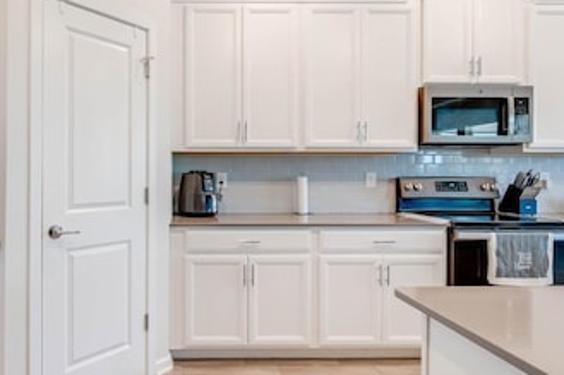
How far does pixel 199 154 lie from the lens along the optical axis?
3.90 meters

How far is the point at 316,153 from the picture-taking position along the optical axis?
3.94m

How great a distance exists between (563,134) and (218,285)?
258 centimetres

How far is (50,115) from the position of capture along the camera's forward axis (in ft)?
7.91

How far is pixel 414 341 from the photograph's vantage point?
3590 mm

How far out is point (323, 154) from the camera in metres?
4.10

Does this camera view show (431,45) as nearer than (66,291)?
No

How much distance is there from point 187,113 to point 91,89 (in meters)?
0.99

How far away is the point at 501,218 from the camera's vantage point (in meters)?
3.98

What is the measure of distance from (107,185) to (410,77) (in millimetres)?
2212

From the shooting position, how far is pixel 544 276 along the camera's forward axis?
364 cm

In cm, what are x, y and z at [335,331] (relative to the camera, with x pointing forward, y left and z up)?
(352, -31, -90)

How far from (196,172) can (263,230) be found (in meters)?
0.65

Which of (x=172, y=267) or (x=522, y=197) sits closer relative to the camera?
(x=172, y=267)

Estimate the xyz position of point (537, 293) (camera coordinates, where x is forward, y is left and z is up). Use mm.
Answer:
(1515, -633, -269)

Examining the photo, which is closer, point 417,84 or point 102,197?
point 102,197

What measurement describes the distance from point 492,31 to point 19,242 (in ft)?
10.9

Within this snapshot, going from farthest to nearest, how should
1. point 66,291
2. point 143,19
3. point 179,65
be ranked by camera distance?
1. point 179,65
2. point 143,19
3. point 66,291

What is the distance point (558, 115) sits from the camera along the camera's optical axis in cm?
407

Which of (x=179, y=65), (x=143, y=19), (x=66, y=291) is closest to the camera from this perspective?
(x=66, y=291)

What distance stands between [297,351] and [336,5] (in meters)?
2.31

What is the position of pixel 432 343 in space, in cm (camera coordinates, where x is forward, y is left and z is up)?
(144, -36, -39)

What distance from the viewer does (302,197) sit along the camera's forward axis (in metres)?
3.97
